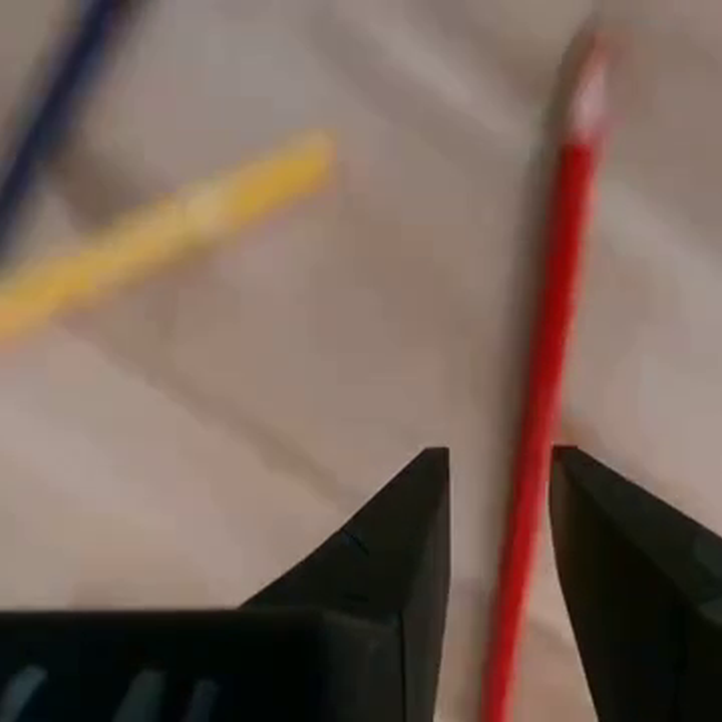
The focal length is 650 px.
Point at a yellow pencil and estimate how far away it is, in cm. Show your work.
Location: (177, 227)
Edges: (48, 261), (71, 308)
Size in the image = √((71 − 48)² + (308 − 261)²) = 52 px
Actual size ≈ 1.1 cm
Depth = focal length × actual size / size in the image = 650 × 1.1 / 52 = 13.8 cm
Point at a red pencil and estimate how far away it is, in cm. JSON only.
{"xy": [586, 101], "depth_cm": 12.1}
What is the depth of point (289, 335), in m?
0.142
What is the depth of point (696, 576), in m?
0.064
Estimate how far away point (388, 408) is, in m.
0.145
